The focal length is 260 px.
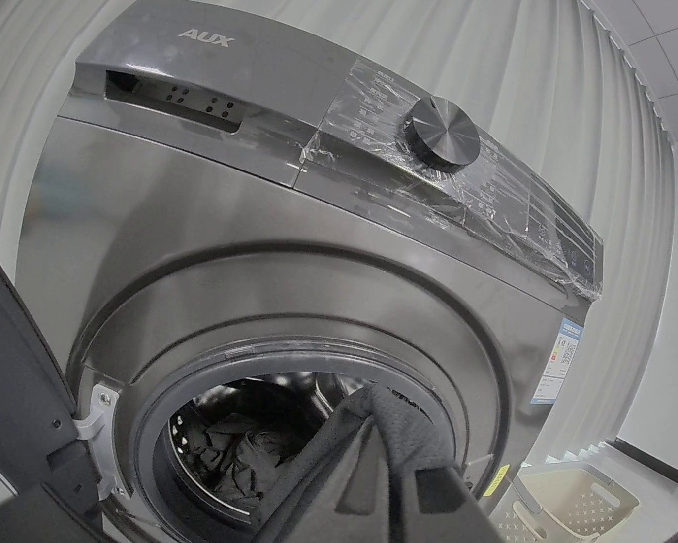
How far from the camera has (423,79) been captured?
626 millimetres

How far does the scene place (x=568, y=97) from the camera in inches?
25.07

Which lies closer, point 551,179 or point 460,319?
point 460,319

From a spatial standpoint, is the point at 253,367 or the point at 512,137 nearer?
the point at 253,367

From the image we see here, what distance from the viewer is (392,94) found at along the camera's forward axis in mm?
164

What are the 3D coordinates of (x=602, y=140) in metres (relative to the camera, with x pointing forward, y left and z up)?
(0.693, -1.150, 0.628)

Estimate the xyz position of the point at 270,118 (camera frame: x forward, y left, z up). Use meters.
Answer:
(0.147, 0.046, 0.094)

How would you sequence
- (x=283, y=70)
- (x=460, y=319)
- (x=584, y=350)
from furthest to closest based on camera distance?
1. (x=584, y=350)
2. (x=460, y=319)
3. (x=283, y=70)

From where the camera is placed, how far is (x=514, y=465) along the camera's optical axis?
0.770ft

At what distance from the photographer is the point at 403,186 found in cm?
16.6

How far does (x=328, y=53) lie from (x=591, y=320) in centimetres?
133.6

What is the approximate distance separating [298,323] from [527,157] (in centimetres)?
89.1

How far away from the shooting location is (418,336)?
192 mm

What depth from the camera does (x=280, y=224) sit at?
160 mm

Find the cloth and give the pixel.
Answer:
(397, 420)

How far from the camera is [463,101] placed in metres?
0.62

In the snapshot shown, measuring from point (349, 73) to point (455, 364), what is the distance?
0.25 m

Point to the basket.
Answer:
(570, 509)

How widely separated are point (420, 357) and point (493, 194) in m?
0.15
